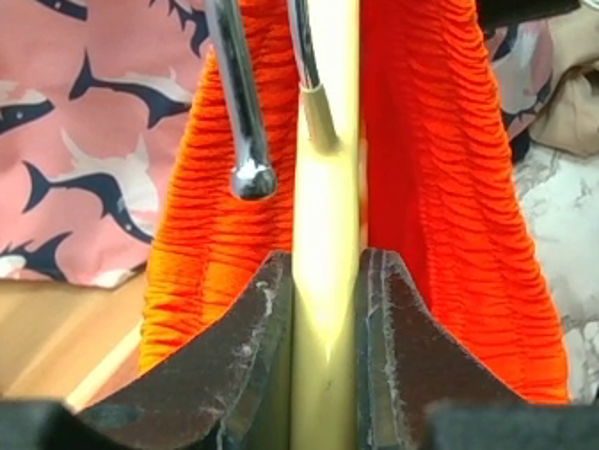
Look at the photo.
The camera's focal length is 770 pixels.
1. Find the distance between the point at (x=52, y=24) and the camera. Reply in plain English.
The distance between the lens and the point at (x=52, y=24) is 649 mm.
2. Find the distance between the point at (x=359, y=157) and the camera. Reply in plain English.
The distance between the lens and the point at (x=359, y=157) is 148 mm.
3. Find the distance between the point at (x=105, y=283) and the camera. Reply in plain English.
The distance between the lens and the point at (x=105, y=283) is 654 mm.
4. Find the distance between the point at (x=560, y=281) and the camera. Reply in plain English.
The distance between the lens and the point at (x=560, y=281) is 596 mm.
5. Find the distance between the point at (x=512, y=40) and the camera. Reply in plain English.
The distance between the lens and the point at (x=512, y=40) is 600 mm.
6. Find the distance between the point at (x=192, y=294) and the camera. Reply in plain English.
The distance between the lens and the point at (x=192, y=294) is 181 mm.
